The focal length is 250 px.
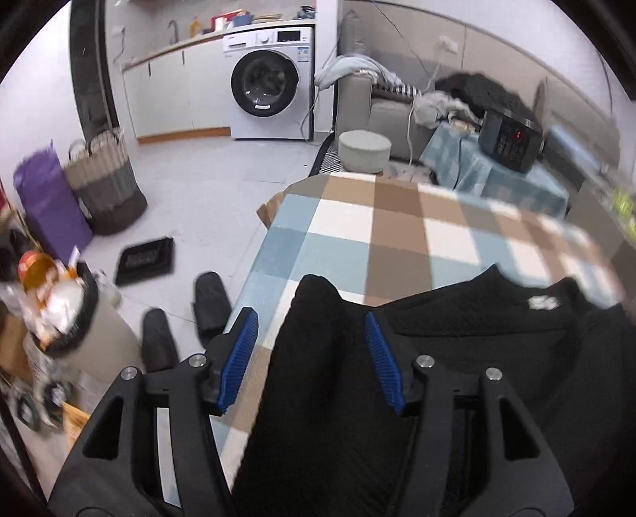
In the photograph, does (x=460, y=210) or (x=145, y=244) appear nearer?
(x=460, y=210)

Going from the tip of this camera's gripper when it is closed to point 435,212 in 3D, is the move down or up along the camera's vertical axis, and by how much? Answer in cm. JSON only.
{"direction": "up", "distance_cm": 9.4}

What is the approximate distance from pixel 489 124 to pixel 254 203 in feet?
3.96

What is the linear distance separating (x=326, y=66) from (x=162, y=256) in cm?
138.1

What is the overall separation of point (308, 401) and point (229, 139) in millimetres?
2231

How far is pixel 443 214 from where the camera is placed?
31.4 centimetres

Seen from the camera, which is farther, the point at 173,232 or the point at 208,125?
the point at 208,125

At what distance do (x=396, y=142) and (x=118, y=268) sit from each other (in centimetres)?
169.4

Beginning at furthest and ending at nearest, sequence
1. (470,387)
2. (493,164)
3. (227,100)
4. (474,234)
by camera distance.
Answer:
(227,100) → (493,164) → (474,234) → (470,387)

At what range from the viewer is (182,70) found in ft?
4.94

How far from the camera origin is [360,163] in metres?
1.23

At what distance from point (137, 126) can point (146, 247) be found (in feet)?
6.83

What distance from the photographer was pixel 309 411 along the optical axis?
0.14m

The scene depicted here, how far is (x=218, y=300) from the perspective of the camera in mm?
773

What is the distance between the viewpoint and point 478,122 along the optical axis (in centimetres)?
107.5

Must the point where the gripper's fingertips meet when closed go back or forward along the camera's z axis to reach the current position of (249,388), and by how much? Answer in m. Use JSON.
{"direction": "forward", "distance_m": 0.028}

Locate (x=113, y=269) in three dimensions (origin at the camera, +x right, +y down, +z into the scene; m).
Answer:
(-0.949, 0.073, 0.902)

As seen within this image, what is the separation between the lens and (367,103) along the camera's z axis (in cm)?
126.1

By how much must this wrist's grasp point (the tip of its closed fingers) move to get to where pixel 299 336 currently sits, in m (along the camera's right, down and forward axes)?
(-0.008, 0.024, 0.039)

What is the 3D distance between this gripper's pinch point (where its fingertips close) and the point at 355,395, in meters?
0.07

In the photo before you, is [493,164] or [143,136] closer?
[493,164]

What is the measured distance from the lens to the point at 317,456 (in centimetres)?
11.4

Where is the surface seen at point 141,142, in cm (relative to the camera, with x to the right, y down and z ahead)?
(-192.7, -126.9, 210.5)

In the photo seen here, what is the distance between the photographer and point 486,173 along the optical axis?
2.423ft

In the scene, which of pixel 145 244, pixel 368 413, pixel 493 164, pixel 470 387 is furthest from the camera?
pixel 145 244

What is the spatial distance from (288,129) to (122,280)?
1562mm

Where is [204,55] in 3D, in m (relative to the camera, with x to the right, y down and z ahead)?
(-0.884, -1.650, 1.390)
